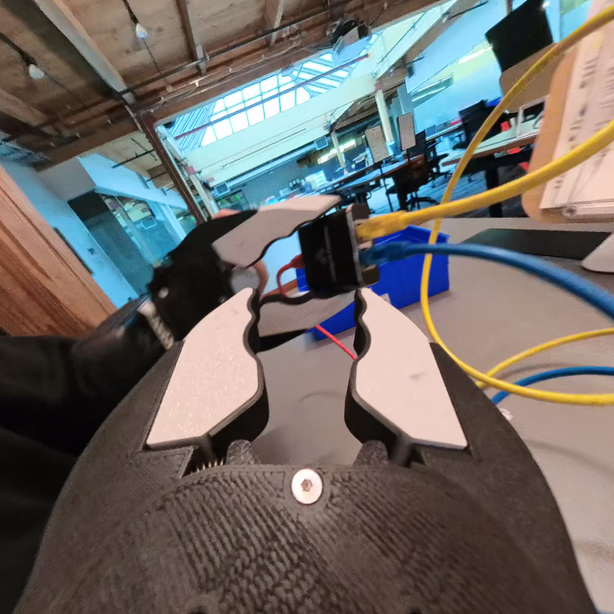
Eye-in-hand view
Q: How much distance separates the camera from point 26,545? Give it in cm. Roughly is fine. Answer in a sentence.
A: The range from the camera to point 26,545 is 22 cm.
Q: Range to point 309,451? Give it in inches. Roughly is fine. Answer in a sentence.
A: The depth of point 309,451 is 12 in.
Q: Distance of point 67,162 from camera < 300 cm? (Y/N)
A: N.
